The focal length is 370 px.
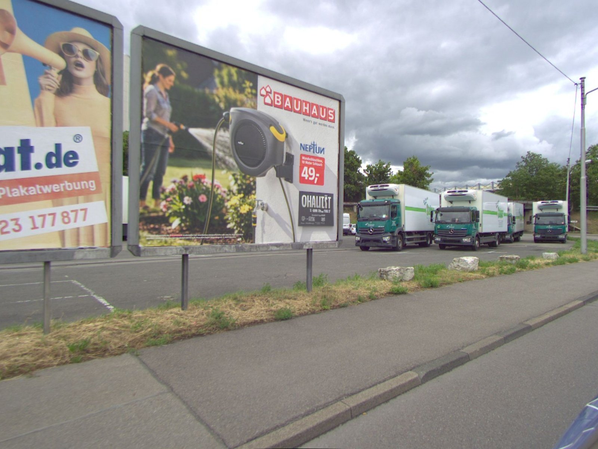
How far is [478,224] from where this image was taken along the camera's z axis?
22.6 meters

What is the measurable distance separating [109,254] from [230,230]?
1.65 metres

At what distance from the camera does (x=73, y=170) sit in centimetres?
420

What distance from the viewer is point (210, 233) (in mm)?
5258

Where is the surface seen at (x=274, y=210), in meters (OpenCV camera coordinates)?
(-0.39, -0.22, 6.02)

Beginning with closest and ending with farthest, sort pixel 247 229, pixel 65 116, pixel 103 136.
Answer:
pixel 65 116, pixel 103 136, pixel 247 229

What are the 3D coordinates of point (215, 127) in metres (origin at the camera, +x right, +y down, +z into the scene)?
(-1.20, -1.34, 5.31)

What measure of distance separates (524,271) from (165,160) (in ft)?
33.8

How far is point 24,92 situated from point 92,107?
25.0 inches

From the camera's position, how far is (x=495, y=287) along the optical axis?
8100 millimetres

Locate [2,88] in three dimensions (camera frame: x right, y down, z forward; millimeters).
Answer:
(-3032, -1332, 3781)

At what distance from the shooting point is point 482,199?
23181 mm

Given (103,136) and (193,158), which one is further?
(193,158)

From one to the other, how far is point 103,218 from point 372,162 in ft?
224

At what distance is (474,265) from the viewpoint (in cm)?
1049

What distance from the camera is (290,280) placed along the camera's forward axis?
9325mm

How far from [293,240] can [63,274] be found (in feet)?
24.5

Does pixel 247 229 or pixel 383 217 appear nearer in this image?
pixel 247 229

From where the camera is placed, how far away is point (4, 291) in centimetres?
746

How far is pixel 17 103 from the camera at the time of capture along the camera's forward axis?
386 cm

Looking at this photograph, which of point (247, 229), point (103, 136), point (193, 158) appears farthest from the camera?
point (247, 229)

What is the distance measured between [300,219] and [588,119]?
744 inches

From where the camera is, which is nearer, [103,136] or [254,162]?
[103,136]
